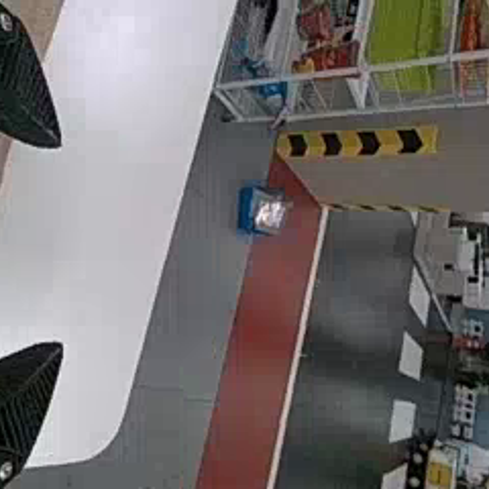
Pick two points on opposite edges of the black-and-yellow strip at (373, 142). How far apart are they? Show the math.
True size ≈ 79.3 cm
Edge pixels: (277, 146), (436, 140)
Size in pixels = √((436 - 277)² + (146 - 140)²) = 159 px
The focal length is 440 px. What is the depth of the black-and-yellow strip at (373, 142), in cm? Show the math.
Depth = focal length · true size / size in pixels = 440 · 79.3 / 159 = 219.4 cm
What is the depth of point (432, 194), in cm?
244.6
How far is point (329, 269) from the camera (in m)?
3.338
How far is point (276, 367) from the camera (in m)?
2.638
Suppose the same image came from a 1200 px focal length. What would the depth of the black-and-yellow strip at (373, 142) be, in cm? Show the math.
Depth = focal length · true size / size in pixels = 1200 · 79.3 / 159 = 598.5 cm
